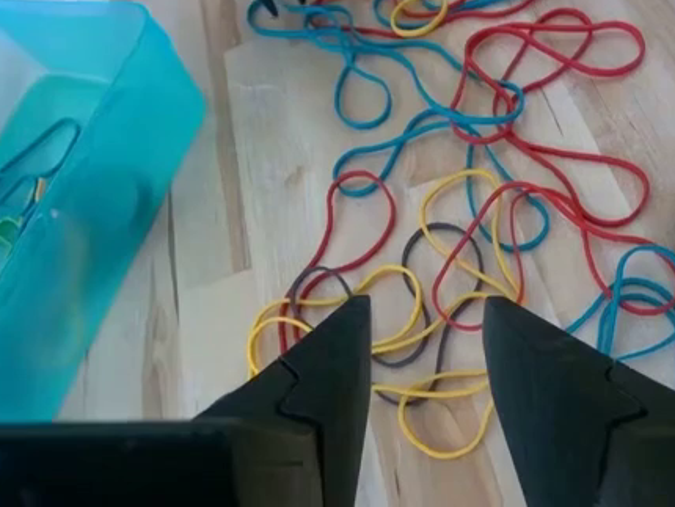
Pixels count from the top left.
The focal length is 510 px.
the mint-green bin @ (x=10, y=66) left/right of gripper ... left
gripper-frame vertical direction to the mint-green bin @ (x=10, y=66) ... up
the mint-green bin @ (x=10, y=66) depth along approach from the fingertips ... 28.3 centimetres
